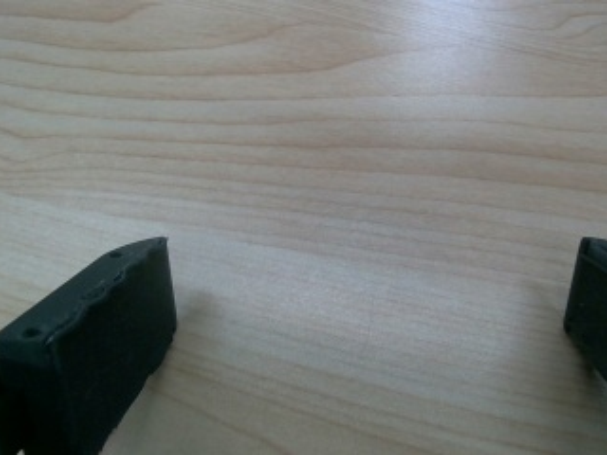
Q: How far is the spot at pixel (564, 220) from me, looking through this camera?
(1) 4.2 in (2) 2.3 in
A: 1
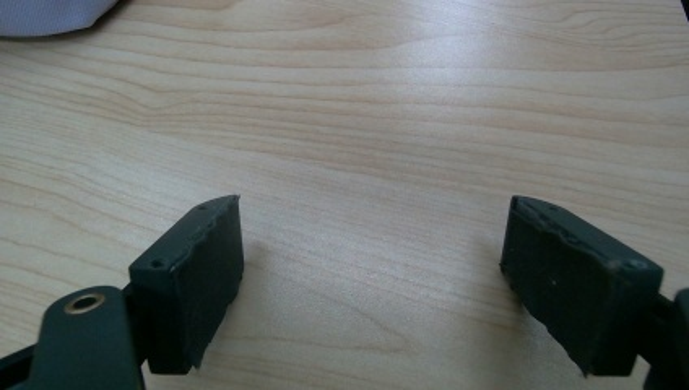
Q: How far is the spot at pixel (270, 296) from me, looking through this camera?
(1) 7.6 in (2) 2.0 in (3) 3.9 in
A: 3
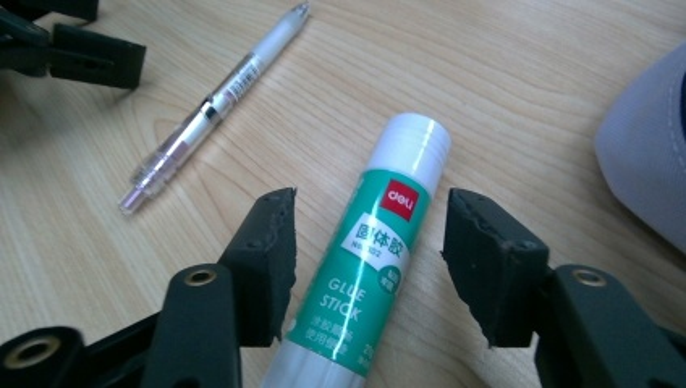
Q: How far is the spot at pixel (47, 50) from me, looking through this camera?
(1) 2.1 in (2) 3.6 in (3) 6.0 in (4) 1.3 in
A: 3
